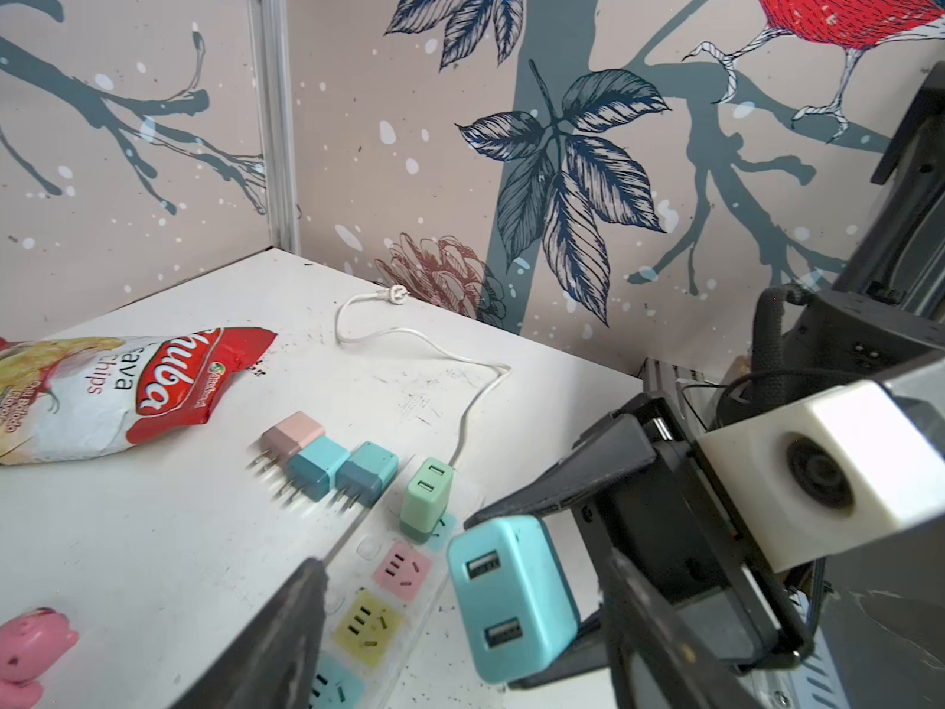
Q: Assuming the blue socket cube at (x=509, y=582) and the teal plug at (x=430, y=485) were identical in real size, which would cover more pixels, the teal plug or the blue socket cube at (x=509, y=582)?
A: the blue socket cube
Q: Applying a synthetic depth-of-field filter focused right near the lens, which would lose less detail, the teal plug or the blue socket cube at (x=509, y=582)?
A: the blue socket cube
